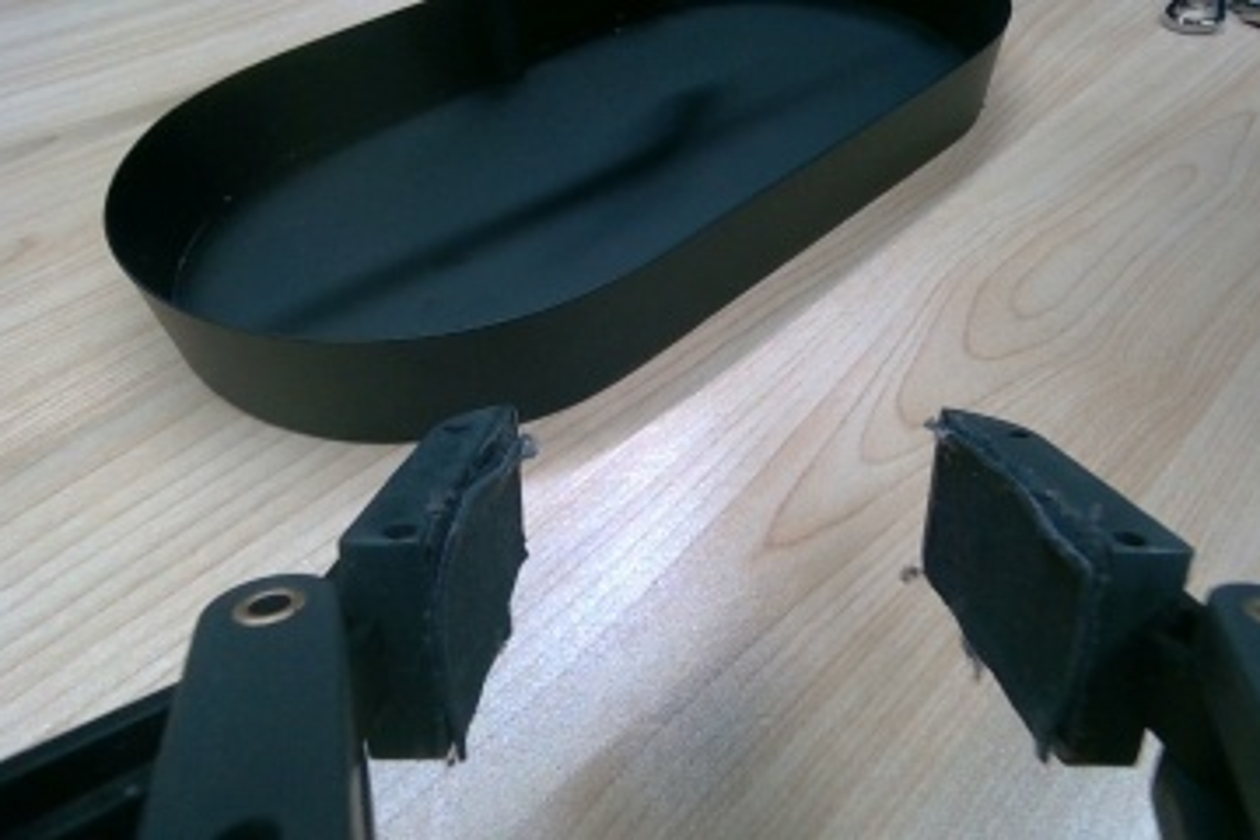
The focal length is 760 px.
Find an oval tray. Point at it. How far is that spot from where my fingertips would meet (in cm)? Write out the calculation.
Where the fingertips would meet: at (723, 463), depth ≈ 11.2 cm
Oval tray: at (439, 376), depth ≈ 15.2 cm
Forward = object depth - fingertip depth = 15.2 - 11.2 = 4.0 cm
Right of the fingertips ≈ -5.3 cm
Down from the fingertips ≈ -1.5 cm
Straight-line distance = √(forward² + right² + down²) = √(4.0² + (-5.3)² + (-1.5)²) = 6.8 cm
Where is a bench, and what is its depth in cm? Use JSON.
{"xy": [995, 299], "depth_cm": 19.5}
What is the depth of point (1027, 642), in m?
0.08
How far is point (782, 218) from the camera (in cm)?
19.2
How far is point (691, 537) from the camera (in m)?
0.15
